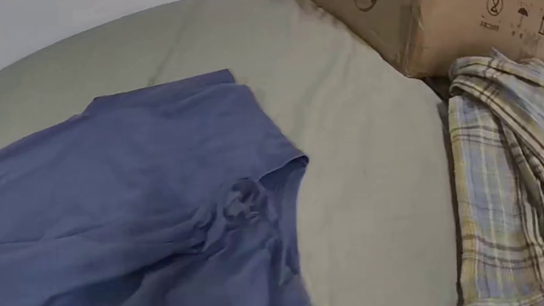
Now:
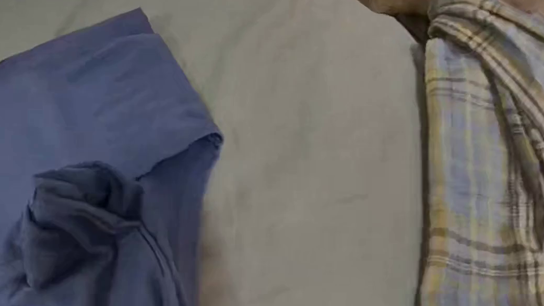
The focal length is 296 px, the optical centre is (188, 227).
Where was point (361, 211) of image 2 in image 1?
[411, 225]
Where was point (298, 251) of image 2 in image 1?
[371, 252]
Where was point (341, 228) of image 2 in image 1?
[399, 236]
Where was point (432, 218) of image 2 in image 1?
[462, 227]
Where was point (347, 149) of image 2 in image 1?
[397, 182]
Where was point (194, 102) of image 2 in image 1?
[285, 146]
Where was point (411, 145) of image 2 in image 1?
[442, 178]
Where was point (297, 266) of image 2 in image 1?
[372, 262]
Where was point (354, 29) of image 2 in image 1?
[393, 92]
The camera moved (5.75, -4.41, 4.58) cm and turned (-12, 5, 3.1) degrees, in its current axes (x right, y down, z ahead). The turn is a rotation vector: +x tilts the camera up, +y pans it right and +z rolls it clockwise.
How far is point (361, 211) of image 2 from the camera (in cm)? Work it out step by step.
Match in image 1: (411, 225)
Lens distortion: too large to triangulate
Depth by eye: about 16.0 cm
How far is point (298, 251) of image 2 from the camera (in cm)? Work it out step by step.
Match in image 1: (371, 252)
Lens distortion: too large to triangulate
Depth by eye: about 15.9 cm
